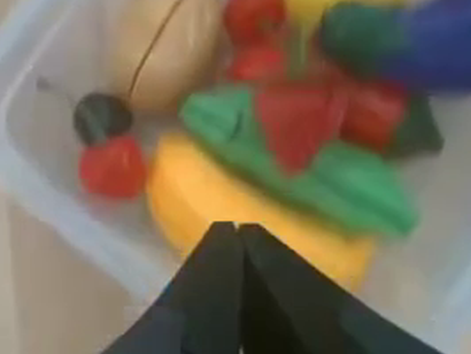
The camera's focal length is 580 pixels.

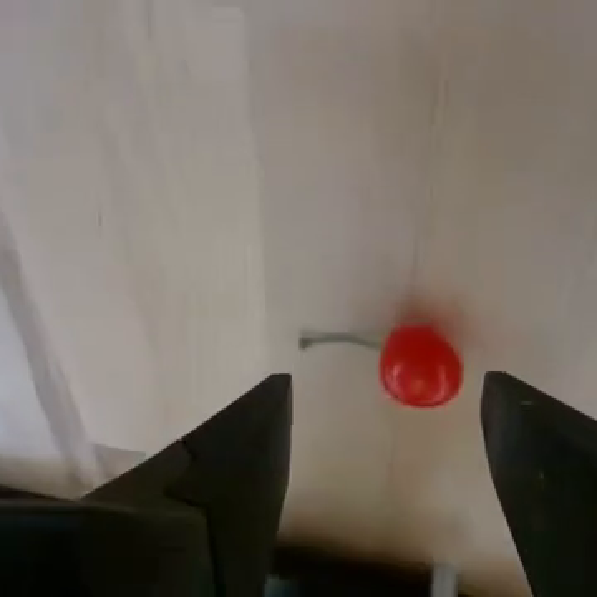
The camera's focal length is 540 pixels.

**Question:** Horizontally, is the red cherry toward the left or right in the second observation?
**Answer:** right

